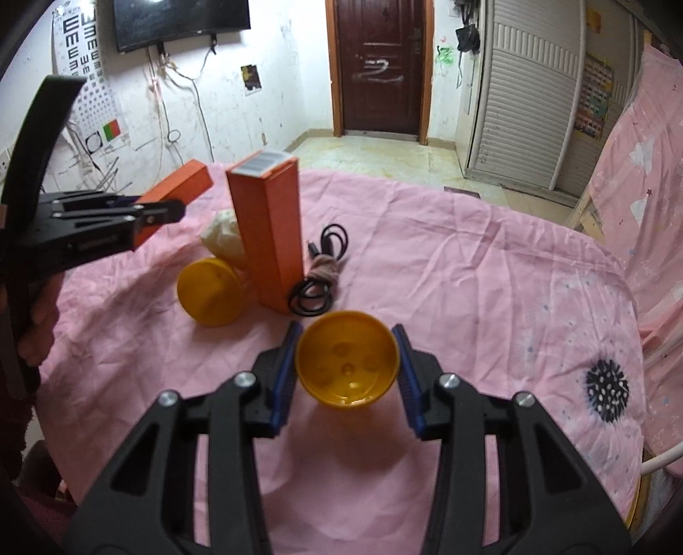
Question: The orange box near <264, 182> width? I need it in inches. Answer in JSON.
Answer: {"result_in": 1.1}

Question: The yellow cup near <209, 287> and the orange box near <264, 182>: which of them is farther from the lens? Answer in JSON.
Answer: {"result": "yellow cup"}

Question: Give me the direct distance from the orange box near <264, 182> to the yellow bin near <347, 353>. I need it in inches. Answer in JSON.
Answer: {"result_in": 3.1}

